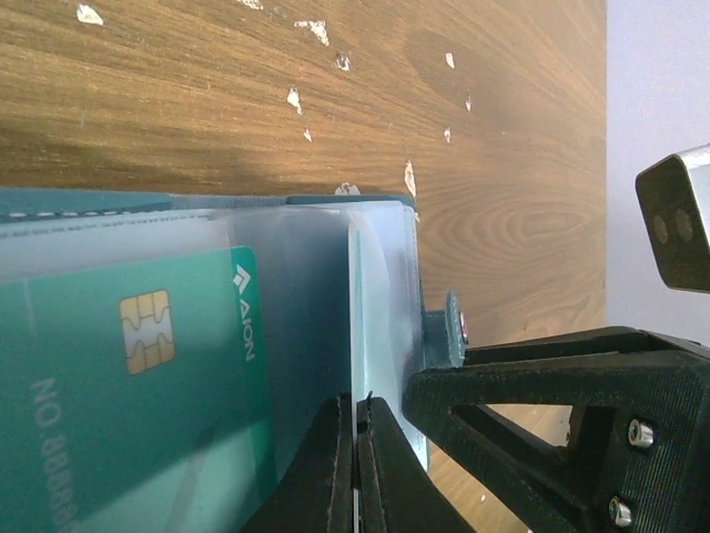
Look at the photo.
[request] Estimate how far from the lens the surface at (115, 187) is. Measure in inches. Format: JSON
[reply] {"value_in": 3.2}
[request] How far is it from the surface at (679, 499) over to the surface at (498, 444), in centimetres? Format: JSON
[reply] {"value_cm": 4.8}
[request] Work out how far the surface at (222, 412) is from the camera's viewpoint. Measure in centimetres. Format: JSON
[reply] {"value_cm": 9.5}
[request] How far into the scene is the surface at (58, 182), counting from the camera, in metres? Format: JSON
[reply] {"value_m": 0.074}
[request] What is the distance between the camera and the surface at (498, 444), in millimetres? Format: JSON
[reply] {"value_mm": 138}
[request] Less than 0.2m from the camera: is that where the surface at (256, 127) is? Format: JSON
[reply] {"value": true}
